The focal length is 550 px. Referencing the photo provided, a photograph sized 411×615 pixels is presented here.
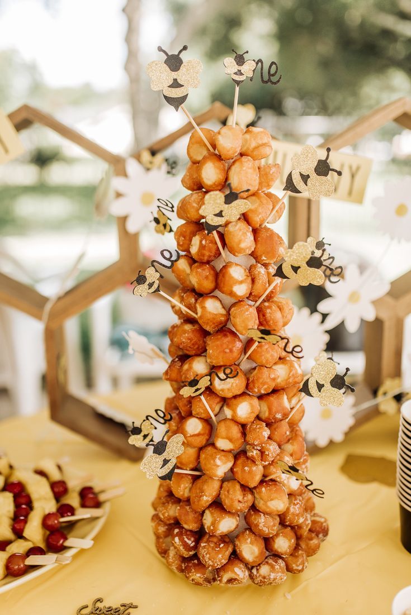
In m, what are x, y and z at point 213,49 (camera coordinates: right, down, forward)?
(0.08, -2.34, 5.02)

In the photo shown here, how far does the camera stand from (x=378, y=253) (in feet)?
19.6

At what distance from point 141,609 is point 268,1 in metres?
5.19

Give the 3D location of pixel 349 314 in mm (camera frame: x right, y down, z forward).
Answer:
(281, 14, 1084)

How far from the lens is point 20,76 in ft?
19.9

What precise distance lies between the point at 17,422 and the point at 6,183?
705 centimetres

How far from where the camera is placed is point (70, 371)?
261 centimetres

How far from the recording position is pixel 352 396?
45.9 inches

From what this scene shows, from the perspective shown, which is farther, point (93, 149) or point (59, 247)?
point (59, 247)

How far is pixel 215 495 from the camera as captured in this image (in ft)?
2.50

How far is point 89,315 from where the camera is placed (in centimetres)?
286

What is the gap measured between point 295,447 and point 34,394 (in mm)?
2019

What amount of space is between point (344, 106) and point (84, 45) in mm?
2582

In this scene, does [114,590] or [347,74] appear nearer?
[114,590]

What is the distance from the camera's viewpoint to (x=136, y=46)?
10.9 feet

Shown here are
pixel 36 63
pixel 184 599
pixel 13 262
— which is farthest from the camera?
pixel 36 63

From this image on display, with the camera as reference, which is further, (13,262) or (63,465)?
(13,262)

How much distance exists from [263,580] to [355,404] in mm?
523

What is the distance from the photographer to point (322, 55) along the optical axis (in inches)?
193

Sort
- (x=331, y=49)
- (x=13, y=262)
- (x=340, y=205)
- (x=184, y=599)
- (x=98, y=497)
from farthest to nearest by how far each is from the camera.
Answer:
1. (x=340, y=205)
2. (x=331, y=49)
3. (x=13, y=262)
4. (x=98, y=497)
5. (x=184, y=599)

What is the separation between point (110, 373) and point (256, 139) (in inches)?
82.5

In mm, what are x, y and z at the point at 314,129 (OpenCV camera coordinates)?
(1260, -2061, 6398)

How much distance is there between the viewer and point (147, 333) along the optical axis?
2.82 metres
